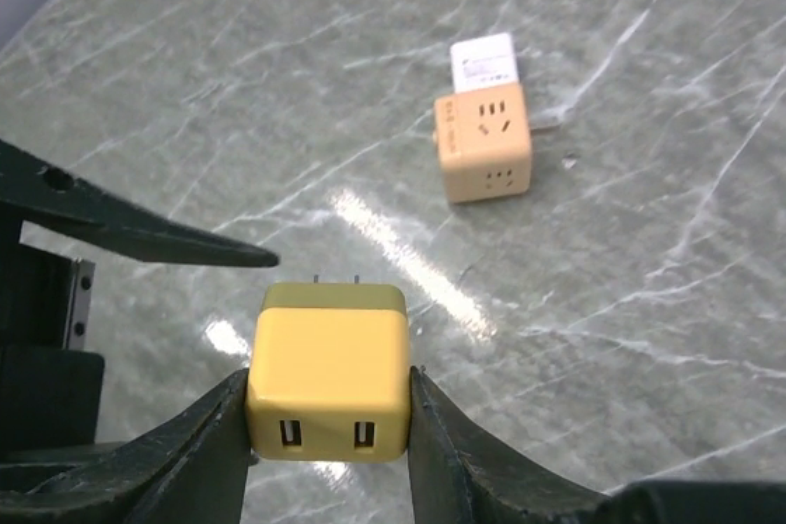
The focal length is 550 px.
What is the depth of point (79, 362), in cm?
22.5
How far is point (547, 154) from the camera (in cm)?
39.3
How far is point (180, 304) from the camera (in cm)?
44.7
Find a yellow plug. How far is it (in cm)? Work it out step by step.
Pixel: (329, 363)
Endpoints: (327, 283), (327, 460)
Apparent size = 460 - 283 = 177 px
Real size: about 4.6 cm
Depth = focal length * real size / apparent size = 550 * 4.6 / 177 = 14.3 cm
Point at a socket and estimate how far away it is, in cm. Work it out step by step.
Pixel: (482, 135)
Endpoints: (475, 90), (492, 196)
Apparent size = sqrt((492 - 475)^2 + (196 - 90)^2) = 107 px
Real size: about 7.1 cm
Depth = focal length * real size / apparent size = 550 * 7.1 / 107 = 36.5 cm
